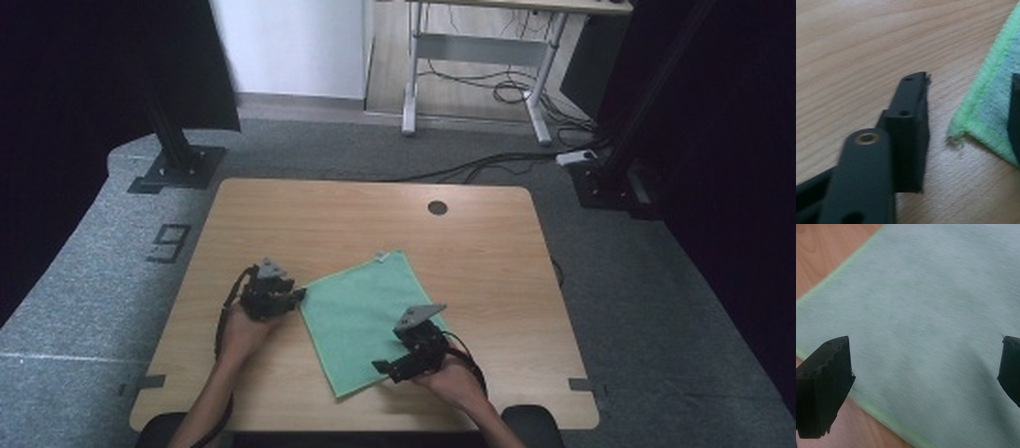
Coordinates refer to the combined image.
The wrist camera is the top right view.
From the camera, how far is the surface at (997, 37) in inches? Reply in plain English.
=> Roughly 5in.
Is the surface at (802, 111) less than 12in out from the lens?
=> yes
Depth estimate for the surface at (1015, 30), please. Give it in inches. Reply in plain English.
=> Looks like 5in.
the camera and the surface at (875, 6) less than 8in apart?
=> yes
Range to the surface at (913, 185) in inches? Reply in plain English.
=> The surface at (913, 185) sits about 3in away.
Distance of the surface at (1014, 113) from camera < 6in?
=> yes
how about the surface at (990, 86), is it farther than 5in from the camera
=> no
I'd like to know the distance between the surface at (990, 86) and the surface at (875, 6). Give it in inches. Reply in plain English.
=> I get 3in.
